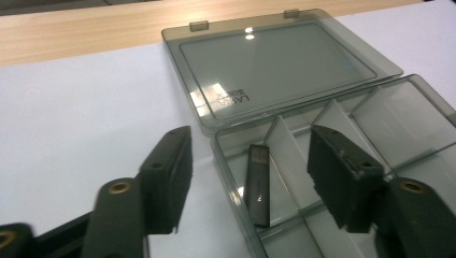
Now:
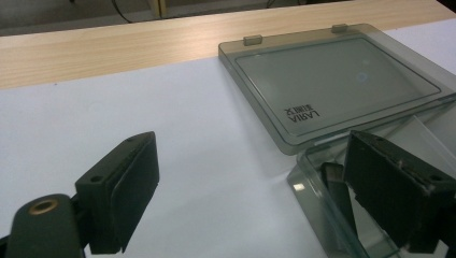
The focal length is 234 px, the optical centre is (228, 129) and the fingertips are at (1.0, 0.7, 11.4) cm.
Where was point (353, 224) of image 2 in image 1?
[268, 201]
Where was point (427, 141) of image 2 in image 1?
[343, 123]
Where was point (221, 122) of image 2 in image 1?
[156, 106]
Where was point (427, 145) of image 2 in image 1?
[344, 126]
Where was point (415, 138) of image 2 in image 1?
[337, 120]
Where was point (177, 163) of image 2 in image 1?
[109, 145]
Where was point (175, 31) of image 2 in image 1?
[129, 17]
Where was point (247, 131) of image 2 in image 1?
[182, 115]
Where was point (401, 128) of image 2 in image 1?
[326, 111]
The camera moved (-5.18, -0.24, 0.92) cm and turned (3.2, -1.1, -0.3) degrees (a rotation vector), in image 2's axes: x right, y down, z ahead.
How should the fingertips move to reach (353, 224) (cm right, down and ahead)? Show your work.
Match in image 1: (268, 201)
Lens distortion: small
With the camera's turn undone = (268, 201) rotated by (-3.2, 1.1, 0.3) degrees = (273, 216)
Disparity in x = 273 − 353 = -80 px
Pixels from centre = 273 − 228 = 45 px
Depth = (focal length × move right − pixels from centre × move ahead) ÷ disparity = (234 × (-5.18) − 45 × 0.92) ÷ (-80) = (-1212.12 − 41.4) ÷ (-80) = -1253.52 ÷ (-80) = 15.7 cm
Right of the camera = (x − centre x) × depth ÷ focal length = (353 − 228) × 15.7 ÷ 234 = 8.4 cm
Down from the camera = (y − centre y) × depth ÷ focal length = (224 − 129) × 15.7 ÷ 234 = 6.4 cm
Offset = (right, down, depth) − fingertips = (8.4, 6.4, 15.7) − (1.0, 0.7, 11.4) = (7.4, 5.7, 4.3) cm
Would the fingertips close on that exact spot? no
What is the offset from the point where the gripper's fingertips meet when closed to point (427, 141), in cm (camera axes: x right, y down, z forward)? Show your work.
Match in image 1: (343, 123)
Lens distortion: small
With the camera's turn undone = (343, 123) rotated by (-3.2, 1.1, 0.3) degrees = (349, 137)
Disparity in x = 349 − 427 = -78 px
Pixels from centre = 349 − 228 = 121 px
Depth = (focal length × move right − pixels from centre × move ahead) ÷ disparity = (234 × (-5.18) − 121 × 0.92) ÷ (-78) = (-1212.12 − 111.32) ÷ (-78) = -1323.44 ÷ (-78) = 17.0 cm
Right of the camera = (x − centre x) × depth ÷ focal length = (427 − 228) × 17.0 ÷ 234 = 14.5 cm
Down from the camera = (y − centre y) × depth ÷ focal length = (141 − 129) × 17.0 ÷ 234 = 0.9 cm
Offset = (right, down, depth) − fingertips = (14.5, 0.9, 17.0) − (1.0, 0.7, 11.4) = (13.5, 0.2, 5.6) cm
Would the fingertips close on that exact spot? no
